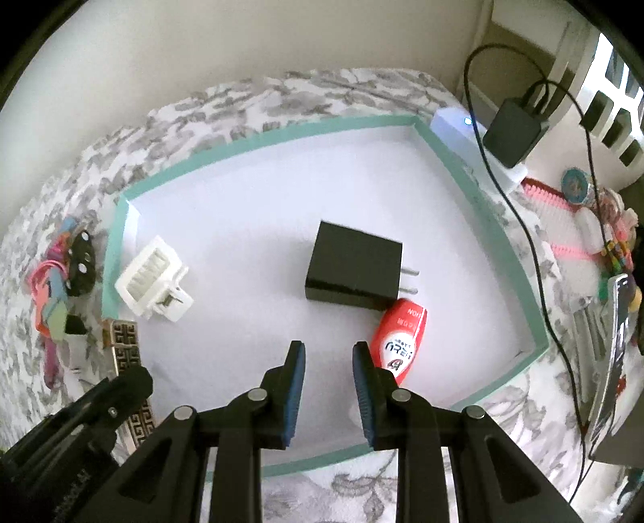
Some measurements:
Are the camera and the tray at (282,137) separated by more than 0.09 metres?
yes

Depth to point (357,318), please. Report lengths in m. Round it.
about 0.15 metres

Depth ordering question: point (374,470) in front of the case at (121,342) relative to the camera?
no

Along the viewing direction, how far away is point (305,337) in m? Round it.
about 0.15 metres

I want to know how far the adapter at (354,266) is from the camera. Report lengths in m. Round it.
about 0.14 metres

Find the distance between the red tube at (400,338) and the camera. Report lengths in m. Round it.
about 0.13 metres

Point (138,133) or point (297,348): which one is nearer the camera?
point (297,348)

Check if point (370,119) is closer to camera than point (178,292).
no

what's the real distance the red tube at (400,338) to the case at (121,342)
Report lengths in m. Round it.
about 0.16 metres

